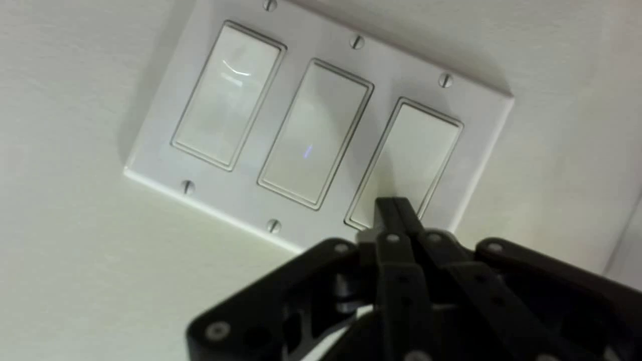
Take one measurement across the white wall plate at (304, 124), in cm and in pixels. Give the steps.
Physical size ~ 16.3 cm
Edges: (166, 71), (467, 200)
Apparent size = sqrt((467 - 166)**2 + (200 - 71)**2) = 327 px
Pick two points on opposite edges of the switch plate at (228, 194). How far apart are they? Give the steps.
Physical size ~ 11.3 cm
Edges: (272, 240), (363, 32)
Apparent size = sqrt((363 - 272)**2 + (240 - 32)**2) = 227 px
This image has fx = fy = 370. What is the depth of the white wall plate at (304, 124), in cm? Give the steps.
Depth = focal length * physical size / apparent size = 370 * 16.3 / 327 = 18.4 cm
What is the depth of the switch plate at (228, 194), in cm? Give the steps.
Depth = focal length * physical size / apparent size = 370 * 11.3 / 227 = 18.4 cm
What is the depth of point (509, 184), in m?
0.19
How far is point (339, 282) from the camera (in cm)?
11.8
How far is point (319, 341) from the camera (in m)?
0.11
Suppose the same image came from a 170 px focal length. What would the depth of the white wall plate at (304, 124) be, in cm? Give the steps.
Depth = focal length * physical size / apparent size = 170 * 16.3 / 327 = 8.5 cm
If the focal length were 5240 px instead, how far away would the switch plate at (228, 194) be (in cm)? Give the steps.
Depth = focal length * physical size / apparent size = 5240 * 11.3 / 227 = 260.8 cm
